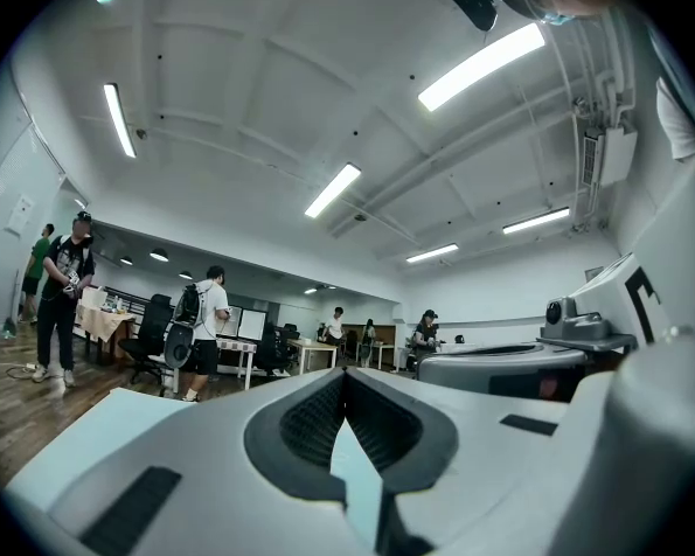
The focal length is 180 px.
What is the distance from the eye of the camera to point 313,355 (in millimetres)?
5070

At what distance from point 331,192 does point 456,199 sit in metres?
2.30

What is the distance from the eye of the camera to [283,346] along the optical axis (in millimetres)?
3194

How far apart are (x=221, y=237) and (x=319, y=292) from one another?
358.2cm

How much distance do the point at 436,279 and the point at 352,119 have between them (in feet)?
14.11

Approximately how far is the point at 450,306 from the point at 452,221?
2.18 m

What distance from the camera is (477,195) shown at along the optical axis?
2.57 m

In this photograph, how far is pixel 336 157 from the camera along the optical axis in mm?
2459

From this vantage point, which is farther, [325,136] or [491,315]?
[491,315]

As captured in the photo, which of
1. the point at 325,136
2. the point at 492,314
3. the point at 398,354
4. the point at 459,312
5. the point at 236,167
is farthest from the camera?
the point at 398,354

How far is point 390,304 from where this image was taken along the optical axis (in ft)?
19.00

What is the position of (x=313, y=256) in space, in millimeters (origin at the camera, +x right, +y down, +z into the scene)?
(-762, -493, 3908)

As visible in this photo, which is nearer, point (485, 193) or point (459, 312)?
point (485, 193)

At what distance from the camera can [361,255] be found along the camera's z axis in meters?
4.78

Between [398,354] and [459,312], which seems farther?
[398,354]

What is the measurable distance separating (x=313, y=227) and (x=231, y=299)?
3.56 meters

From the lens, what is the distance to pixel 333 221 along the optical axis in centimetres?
397.4

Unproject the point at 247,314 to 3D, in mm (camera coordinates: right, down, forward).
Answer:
(-1363, 498, 2156)

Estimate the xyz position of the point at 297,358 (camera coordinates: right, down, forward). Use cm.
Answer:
(-137.9, 222.0, 448.9)

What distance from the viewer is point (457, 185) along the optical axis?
2.45 metres

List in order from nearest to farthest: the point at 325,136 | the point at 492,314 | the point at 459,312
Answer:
the point at 325,136, the point at 492,314, the point at 459,312

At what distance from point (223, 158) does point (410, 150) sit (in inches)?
122.44

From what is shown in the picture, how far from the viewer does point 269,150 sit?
234.0 cm
